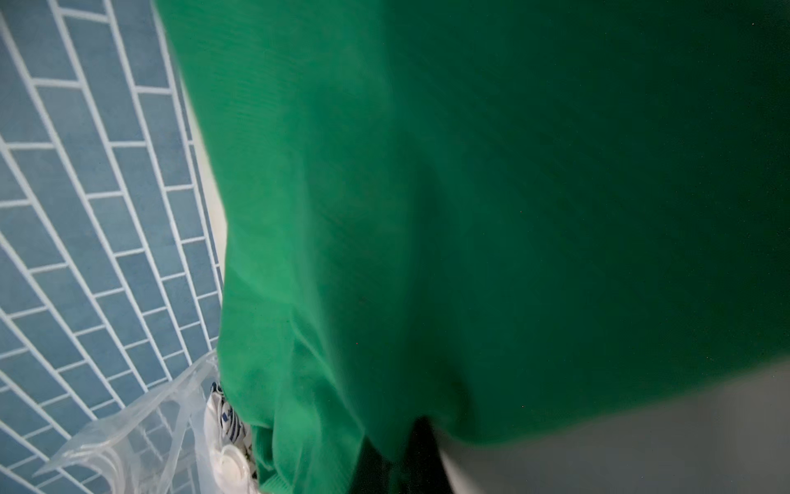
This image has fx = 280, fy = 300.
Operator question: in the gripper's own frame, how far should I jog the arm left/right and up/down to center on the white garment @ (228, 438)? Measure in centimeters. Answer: Left by 22.3 cm, then down by 28.1 cm.
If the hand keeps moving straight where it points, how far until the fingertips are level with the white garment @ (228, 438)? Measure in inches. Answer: 6.3 in.
